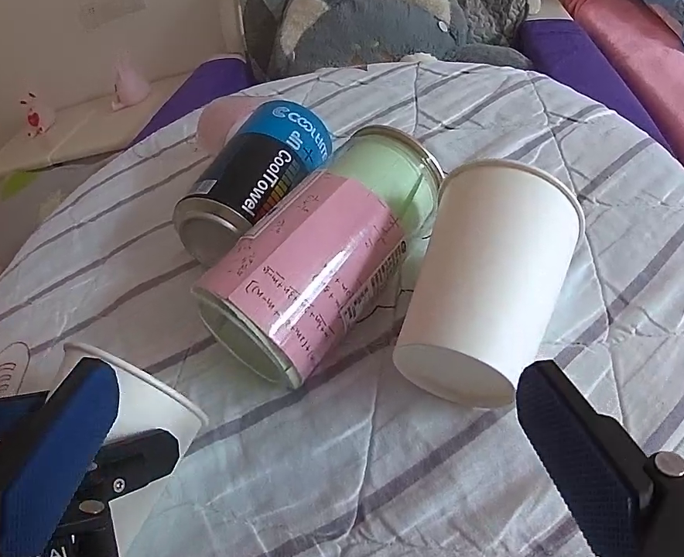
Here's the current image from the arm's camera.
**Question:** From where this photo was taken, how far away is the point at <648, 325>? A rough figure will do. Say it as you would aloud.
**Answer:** nineteen centimetres

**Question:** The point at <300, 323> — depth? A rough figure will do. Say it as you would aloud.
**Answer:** nineteen centimetres

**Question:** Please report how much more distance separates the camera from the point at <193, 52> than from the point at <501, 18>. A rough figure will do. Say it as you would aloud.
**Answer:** forty-one centimetres

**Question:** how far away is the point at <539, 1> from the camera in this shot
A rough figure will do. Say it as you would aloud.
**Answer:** eighty-six centimetres

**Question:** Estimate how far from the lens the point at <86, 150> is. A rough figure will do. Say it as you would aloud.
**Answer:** one hundred fourteen centimetres

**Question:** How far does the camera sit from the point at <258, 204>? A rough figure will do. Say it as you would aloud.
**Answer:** twenty-six centimetres

